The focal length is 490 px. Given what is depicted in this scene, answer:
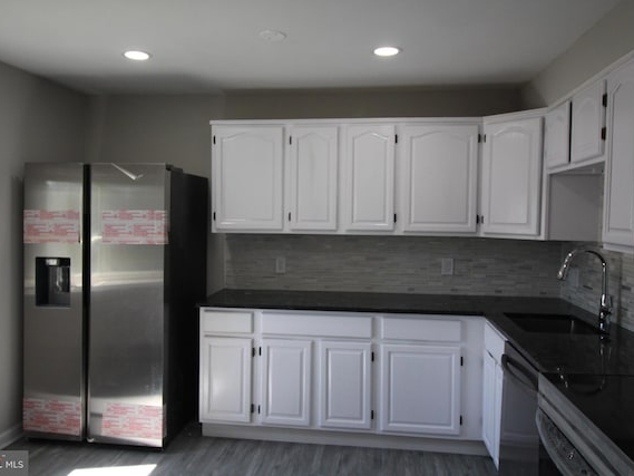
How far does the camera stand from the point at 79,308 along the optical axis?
298cm

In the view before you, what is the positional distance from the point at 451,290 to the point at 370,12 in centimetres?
206

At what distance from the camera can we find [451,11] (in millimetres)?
2208

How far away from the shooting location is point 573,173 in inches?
109

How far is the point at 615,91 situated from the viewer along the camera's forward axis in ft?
6.42

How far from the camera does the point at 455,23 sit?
92.3 inches

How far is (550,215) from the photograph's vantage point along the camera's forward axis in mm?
2849

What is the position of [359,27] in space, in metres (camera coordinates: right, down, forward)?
(0.21, -1.02, 2.39)

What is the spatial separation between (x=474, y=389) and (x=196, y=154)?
2540 mm

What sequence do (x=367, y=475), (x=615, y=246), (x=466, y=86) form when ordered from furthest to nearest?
(x=466, y=86)
(x=367, y=475)
(x=615, y=246)

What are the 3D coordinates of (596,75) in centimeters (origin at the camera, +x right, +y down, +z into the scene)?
(121, -71, 215)

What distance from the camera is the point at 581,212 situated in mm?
2819

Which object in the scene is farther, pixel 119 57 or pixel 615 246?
pixel 119 57

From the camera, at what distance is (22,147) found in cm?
312

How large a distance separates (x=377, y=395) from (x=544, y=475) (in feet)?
4.61

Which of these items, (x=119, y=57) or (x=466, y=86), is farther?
(x=466, y=86)

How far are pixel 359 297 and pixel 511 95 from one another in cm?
180

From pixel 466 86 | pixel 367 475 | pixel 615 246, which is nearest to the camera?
pixel 615 246

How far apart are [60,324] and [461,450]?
2595mm

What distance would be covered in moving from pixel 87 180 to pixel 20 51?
0.79 m

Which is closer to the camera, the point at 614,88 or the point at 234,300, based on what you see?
the point at 614,88

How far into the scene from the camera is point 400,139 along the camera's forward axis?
3.25m

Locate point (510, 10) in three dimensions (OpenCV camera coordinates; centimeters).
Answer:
(86, -101, 219)
